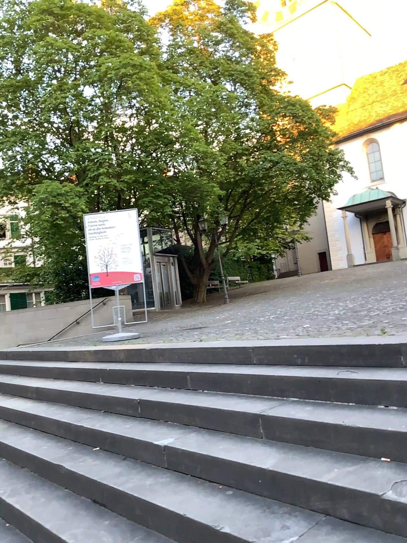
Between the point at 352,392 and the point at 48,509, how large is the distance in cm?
197

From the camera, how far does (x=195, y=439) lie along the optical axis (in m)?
2.79

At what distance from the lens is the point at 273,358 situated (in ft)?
11.2

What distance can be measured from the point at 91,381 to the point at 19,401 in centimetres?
77

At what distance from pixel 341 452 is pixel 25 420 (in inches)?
127

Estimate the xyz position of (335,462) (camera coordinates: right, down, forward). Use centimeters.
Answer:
(62, 92, 212)

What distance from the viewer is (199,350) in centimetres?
417

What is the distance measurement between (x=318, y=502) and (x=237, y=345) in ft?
6.28

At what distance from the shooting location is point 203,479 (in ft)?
8.20

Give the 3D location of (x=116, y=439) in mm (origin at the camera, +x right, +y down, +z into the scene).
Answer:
(-616, 1242, 3229)

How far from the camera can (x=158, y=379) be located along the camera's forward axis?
405 cm

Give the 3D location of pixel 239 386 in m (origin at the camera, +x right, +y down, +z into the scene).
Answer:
(0.27, 0.88, 3.28)

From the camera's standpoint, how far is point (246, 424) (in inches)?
106

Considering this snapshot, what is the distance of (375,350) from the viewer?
276cm

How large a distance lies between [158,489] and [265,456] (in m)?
0.62

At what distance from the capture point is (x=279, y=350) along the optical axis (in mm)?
3385

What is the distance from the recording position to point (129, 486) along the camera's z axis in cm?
259
